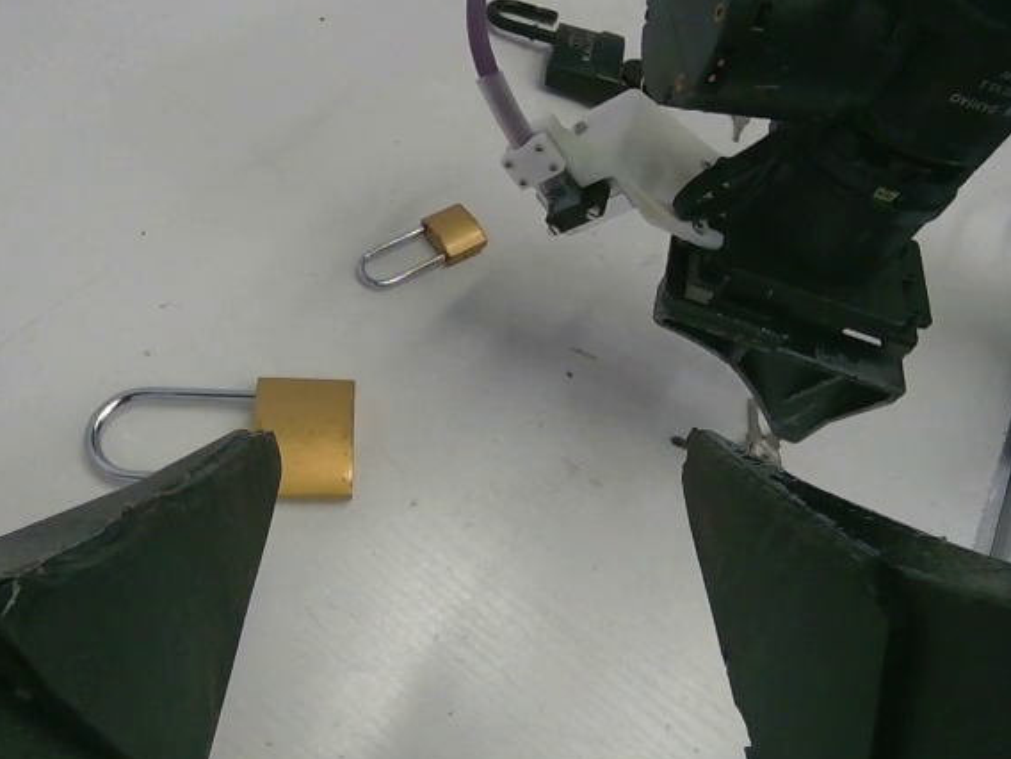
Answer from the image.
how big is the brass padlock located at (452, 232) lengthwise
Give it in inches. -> Approximately 3 in.
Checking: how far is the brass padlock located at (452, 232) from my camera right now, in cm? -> Approximately 39 cm.
